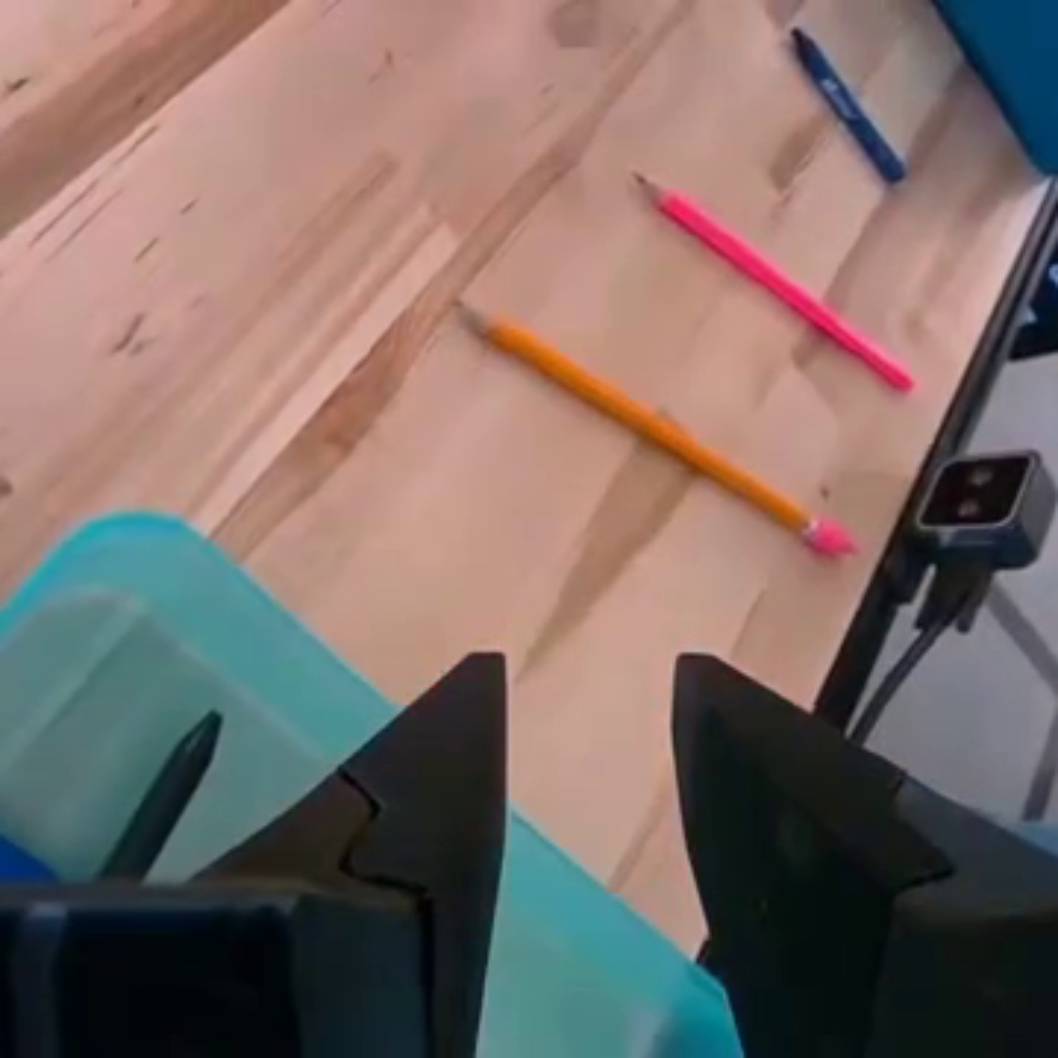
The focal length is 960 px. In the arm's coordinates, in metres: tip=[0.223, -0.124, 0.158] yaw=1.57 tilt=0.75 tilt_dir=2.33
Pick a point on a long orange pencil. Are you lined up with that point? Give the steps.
Long orange pencil: at (506, 336)
Spot straight below the gripper: (189, 687)
Offset right in the image: about 0.098 m
Offset up in the image: about 0.116 m
Image right, in the arm's axes = (cos(yaw), sin(yaw)) = (cos(1.57), sin(1.57)) = (0.001, 1.000)
Image up, in the arm's axes = (-sin(yaw), cos(yaw)) = (-1.000, 0.001)
Move = offset right * image right + offset up * image up = 0.098 * (0.001, 1.000) + 0.116 * (-1.000, 0.001) = (-0.116, 0.098) m
New position = tip + move = (0.223, -0.124) + (-0.116, 0.098) = (0.107, -0.026) m
Distance to move = sqrt((-0.116)^2 + 0.098^2) = 0.152 m
Lined up (within 0.02 m)? 0.152 >= 0.02, so no
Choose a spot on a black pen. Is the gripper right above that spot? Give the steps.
Black pen: at (180, 774)
Spot straight below the gripper: (189, 687)
Offset right in the image: about -0.002 m
Offset up in the image: about -0.023 m
Image right, in the arm's axes = (cos(yaw), sin(yaw)) = (cos(1.57), sin(1.57)) = (0.001, 1.000)
Image up, in the arm's axes = (-sin(yaw), cos(yaw)) = (-1.000, 0.001)
Move = offset right * image right + offset up * image up = -0.002 * (0.001, 1.000) + (-0.023) * (-1.000, 0.001) = (0.023, -0.002) m
New position = tip + move = (0.223, -0.124) + (0.023, -0.002) = (0.246, -0.126) m
Distance to move = sqrt(0.023^2 + (-0.002)^2) = 0.023 m
Lined up (within 0.02 m)? 0.023 >= 0.02, so no
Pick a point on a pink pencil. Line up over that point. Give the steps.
Pink pencil: at (671, 204)
Spot straight below the gripper: (189, 687)
Offset right in the image: about 0.175 m
Offset up in the image: about 0.185 m
Image right, in the arm's axes = (cos(yaw), sin(yaw)) = (cos(1.57), sin(1.57)) = (0.001, 1.000)
Image up, in the arm's axes = (-sin(yaw), cos(yaw)) = (-1.000, 0.001)
Move = offset right * image right + offset up * image up = 0.175 * (0.001, 1.000) + 0.185 * (-1.000, 0.001) = (-0.185, 0.175) m
New position = tip + move = (0.223, -0.124) + (-0.185, 0.175) = (0.038, 0.051) m
Distance to move = sqrt((-0.185)^2 + 0.175^2) = 0.255 m
Lined up before the move (within 0.02 m)? 0.255 >= 0.02, so no
